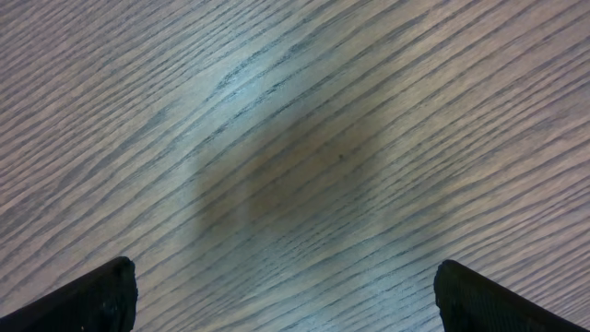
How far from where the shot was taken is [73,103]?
0.535ft

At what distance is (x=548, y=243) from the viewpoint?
18.1 cm

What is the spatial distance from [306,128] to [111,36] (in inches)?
4.55

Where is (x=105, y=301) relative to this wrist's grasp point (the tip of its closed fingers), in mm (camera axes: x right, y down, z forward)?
(-49, 1, -16)

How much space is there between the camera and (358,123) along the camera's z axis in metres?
0.17

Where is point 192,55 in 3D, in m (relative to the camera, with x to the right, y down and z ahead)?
(-0.054, -0.059, 0.160)

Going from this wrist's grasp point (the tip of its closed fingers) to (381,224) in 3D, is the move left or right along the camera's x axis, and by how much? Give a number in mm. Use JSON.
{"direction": "right", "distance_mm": 53}

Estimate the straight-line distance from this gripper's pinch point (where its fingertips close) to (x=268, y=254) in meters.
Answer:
0.09

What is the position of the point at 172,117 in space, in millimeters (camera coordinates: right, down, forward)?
(-66, -26, 165)

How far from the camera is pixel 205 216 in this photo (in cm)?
17.4

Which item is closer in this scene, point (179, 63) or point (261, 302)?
point (179, 63)

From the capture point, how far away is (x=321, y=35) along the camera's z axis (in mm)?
160

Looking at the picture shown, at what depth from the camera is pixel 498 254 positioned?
182mm

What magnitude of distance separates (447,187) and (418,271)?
0.178ft

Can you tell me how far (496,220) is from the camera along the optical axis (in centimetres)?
17.8

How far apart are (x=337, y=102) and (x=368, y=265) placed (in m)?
0.10

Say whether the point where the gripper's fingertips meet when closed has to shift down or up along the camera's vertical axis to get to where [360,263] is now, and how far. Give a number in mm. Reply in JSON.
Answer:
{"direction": "down", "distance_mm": 25}

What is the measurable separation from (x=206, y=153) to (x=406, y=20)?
0.430ft

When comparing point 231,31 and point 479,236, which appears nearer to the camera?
point 231,31

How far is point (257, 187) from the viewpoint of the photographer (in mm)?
172

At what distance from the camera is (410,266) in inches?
7.15

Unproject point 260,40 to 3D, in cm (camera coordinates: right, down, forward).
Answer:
(-1.7, -6.7, 16.0)

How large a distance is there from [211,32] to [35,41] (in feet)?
0.31

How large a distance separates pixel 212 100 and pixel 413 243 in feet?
0.47
